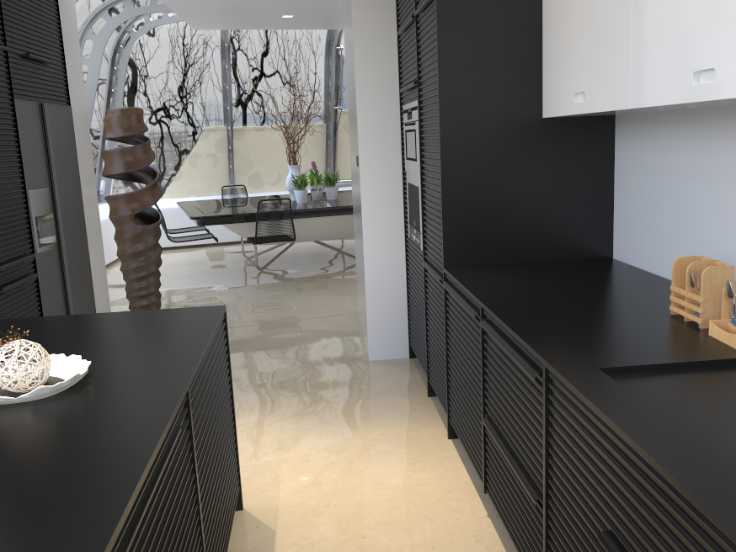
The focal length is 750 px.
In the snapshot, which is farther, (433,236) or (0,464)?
(433,236)

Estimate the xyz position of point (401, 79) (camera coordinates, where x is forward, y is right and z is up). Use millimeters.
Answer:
(4689, 208, 1229)

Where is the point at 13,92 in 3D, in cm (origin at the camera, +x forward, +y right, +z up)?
(452, -214, 111)

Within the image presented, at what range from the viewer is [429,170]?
3.80 meters

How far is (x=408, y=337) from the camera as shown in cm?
501

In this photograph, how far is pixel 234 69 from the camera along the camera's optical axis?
10869 mm

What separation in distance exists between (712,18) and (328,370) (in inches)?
132

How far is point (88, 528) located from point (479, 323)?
6.03 feet

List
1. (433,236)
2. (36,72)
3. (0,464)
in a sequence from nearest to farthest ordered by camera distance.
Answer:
(0,464) → (433,236) → (36,72)

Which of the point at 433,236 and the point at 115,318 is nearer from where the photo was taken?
the point at 115,318

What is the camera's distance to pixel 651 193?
123 inches

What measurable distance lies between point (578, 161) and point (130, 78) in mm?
8535

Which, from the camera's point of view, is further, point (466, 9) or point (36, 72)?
point (36, 72)

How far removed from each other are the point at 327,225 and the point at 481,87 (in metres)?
5.31

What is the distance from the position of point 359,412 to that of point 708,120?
229cm

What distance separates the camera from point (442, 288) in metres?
3.63

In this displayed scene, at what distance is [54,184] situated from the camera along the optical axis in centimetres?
507

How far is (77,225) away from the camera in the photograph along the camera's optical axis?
550 cm

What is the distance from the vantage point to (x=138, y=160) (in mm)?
6470

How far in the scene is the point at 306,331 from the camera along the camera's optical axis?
5.86 metres

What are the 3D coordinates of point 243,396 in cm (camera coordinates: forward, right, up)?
(442, -74, -72)

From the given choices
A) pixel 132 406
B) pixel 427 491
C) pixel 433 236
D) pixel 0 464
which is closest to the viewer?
pixel 0 464

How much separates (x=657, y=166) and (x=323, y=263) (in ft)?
20.7
